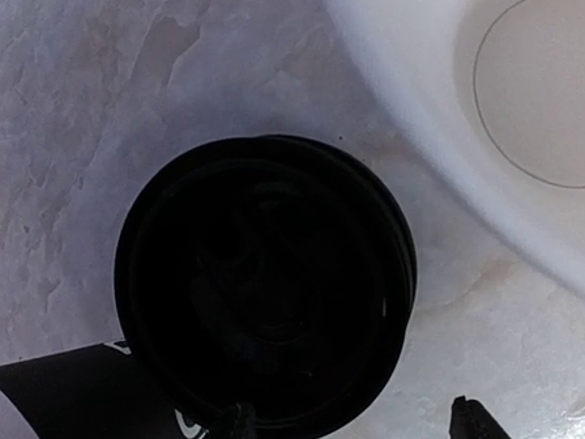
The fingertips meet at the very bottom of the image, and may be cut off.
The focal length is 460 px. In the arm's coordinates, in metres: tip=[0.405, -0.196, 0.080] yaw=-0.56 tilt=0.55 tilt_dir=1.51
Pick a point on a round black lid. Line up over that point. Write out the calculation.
Round black lid: at (265, 288)
Spot straight below the gripper: (381, 379)
Offset right in the image ≈ -0.039 m
Offset up in the image ≈ 0.023 m
Image right, in the arm's axes = (cos(yaw), sin(yaw)) = (cos(-0.56), sin(-0.56)) = (0.847, -0.531)
Image up, in the arm's axes = (-sin(yaw), cos(yaw)) = (0.531, 0.847)
Move = offset right × image right + offset up × image up = -0.039 × (0.847, -0.531) + 0.023 × (0.531, 0.847) = (-0.021, 0.040) m
New position = tip + move = (0.405, -0.196) + (-0.021, 0.040) = (0.384, -0.156) m
Length of the move = √((-0.021)² + 0.040²) = 0.045 m
Lined up already (within 0.02 m)? 0.045 ≥ 0.02, so no
